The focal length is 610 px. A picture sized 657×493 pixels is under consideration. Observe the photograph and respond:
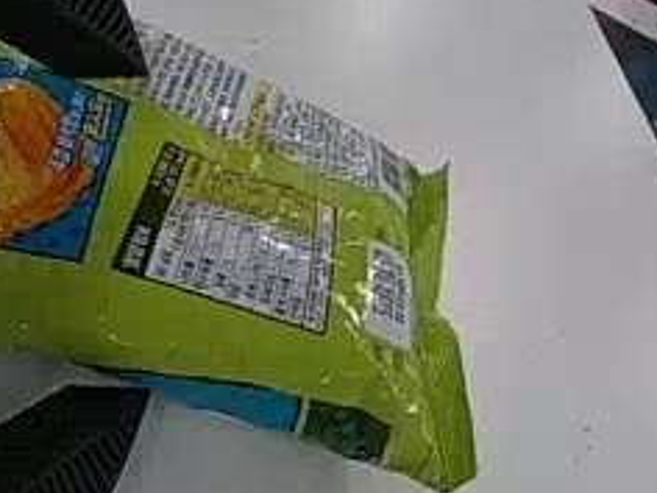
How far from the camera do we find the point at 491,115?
41.7cm

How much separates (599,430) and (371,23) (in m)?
0.291

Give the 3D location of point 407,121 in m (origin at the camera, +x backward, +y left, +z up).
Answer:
(-0.367, -0.049, 0.077)

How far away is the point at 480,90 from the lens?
1.412ft

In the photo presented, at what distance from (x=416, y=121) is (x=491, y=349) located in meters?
0.152

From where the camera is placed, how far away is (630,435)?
1.004 feet

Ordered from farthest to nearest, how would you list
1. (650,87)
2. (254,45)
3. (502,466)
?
(650,87), (254,45), (502,466)

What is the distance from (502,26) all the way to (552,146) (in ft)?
0.458

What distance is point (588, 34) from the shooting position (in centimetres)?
59.9

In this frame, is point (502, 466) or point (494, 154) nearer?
point (502, 466)

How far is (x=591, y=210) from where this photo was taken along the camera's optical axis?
0.410m

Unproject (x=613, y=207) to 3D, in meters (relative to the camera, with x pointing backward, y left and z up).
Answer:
(-0.425, -0.207, 0.028)

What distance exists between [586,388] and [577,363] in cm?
1.4

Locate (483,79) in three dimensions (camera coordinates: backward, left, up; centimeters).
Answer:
(-44.1, -11.5, 12.5)

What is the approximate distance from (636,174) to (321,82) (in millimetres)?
283

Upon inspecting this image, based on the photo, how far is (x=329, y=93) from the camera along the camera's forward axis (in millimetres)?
349

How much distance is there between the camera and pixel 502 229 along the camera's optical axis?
0.351 metres

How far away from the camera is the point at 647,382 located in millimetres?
335

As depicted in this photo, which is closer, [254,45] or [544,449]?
[544,449]

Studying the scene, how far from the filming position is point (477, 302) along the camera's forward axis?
309 millimetres

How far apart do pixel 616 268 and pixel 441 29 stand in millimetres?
219

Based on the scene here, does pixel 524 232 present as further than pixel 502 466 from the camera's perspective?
Yes

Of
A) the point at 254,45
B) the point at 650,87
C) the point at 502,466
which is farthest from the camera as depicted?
the point at 650,87
